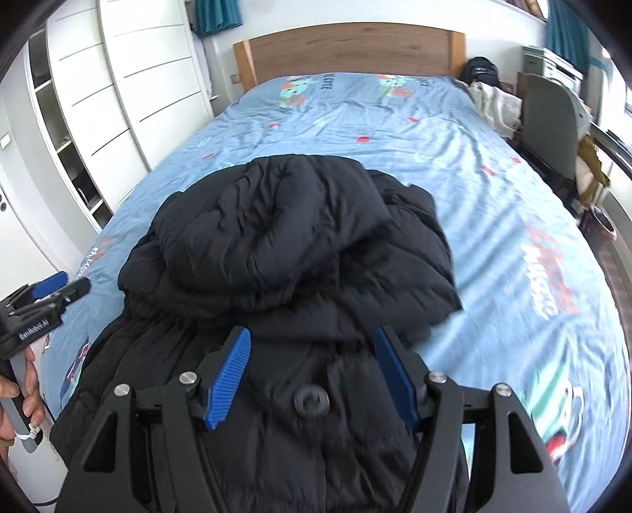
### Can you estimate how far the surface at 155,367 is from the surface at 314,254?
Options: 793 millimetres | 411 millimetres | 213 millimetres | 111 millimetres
213 millimetres

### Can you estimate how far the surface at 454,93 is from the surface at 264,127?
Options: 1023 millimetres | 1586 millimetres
1023 millimetres

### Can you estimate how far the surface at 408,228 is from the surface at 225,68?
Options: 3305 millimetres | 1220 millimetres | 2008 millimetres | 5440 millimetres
2008 millimetres

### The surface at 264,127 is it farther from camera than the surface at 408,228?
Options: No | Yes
Yes

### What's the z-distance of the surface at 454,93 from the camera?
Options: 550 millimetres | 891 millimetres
891 millimetres

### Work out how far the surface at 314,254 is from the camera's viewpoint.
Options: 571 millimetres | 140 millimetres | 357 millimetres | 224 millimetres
224 millimetres

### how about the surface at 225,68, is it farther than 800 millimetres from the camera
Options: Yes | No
Yes

